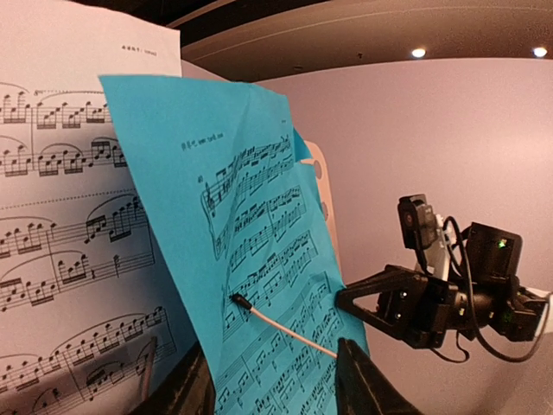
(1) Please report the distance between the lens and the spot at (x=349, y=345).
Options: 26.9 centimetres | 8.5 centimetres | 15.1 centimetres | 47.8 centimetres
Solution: 8.5 centimetres
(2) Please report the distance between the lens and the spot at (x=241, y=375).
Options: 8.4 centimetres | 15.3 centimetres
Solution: 15.3 centimetres
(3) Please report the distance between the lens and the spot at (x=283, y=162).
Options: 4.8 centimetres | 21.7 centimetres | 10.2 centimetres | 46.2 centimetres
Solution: 21.7 centimetres
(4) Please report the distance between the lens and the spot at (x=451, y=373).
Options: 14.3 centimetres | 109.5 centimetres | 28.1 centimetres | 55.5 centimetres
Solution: 55.5 centimetres
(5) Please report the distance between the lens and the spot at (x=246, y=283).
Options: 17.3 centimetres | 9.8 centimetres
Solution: 17.3 centimetres
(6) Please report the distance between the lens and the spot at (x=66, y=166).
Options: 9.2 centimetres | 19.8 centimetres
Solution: 9.2 centimetres
